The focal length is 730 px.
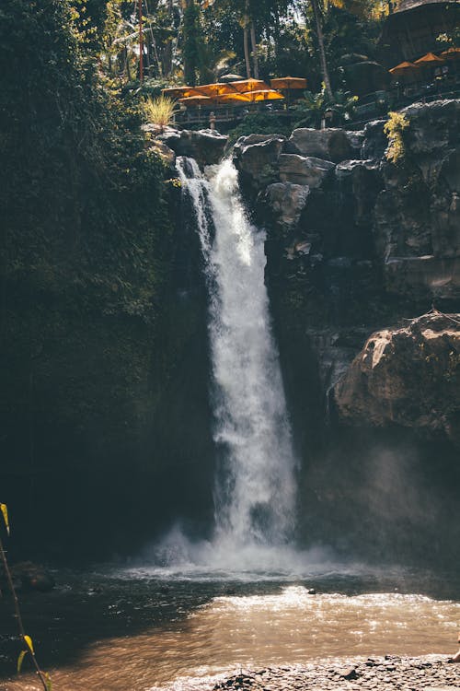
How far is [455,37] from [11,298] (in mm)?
23785

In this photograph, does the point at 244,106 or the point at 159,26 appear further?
the point at 159,26

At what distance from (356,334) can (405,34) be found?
2046 centimetres

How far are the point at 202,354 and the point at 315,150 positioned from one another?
987cm

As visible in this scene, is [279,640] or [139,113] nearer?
[279,640]

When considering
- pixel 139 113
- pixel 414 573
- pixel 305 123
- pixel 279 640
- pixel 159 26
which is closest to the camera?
pixel 279 640

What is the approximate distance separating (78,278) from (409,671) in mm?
16189

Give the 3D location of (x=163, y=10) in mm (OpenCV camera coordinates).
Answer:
(-5162, -25883, 56781)

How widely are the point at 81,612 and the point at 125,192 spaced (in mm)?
14768

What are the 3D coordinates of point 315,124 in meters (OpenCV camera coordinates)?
(4.24, -10.97, 36.53)

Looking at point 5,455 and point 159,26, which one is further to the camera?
point 159,26

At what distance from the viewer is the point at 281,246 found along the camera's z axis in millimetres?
28266

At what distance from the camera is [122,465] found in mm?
25312

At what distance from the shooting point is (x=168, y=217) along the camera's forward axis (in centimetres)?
2759

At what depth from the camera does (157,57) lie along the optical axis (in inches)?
2050

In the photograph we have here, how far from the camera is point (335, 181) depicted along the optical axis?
28797 mm

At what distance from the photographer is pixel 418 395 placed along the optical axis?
2370 centimetres

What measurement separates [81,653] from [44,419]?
10491mm

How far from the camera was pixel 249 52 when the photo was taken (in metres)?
50.9

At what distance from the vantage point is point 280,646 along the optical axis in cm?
1484

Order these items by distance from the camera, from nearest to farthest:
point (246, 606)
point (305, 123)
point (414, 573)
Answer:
point (246, 606), point (414, 573), point (305, 123)

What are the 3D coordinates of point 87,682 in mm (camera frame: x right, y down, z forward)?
(-2596, 6141, 13398)

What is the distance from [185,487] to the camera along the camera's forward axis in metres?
26.0
